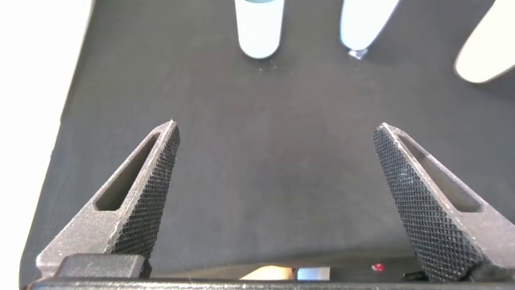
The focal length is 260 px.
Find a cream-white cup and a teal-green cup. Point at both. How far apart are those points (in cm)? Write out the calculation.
Cream-white cup: at (488, 52), depth ~ 35.7 cm
Teal-green cup: at (260, 28), depth ~ 37.1 cm
Offset across the image ~ 31.8 cm
Depth offset = 37.1 - 35.7 = 1.4 cm
Straight-line distance = sqrt(offset across the image**2 + depth offset**2) = sqrt(31.8**2 + 1.4**2) = 31.8 cm
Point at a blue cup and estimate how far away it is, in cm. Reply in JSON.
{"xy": [366, 24], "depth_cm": 38.6}
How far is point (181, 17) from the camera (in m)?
0.503
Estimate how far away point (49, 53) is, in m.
0.402
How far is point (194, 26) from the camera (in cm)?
48.8
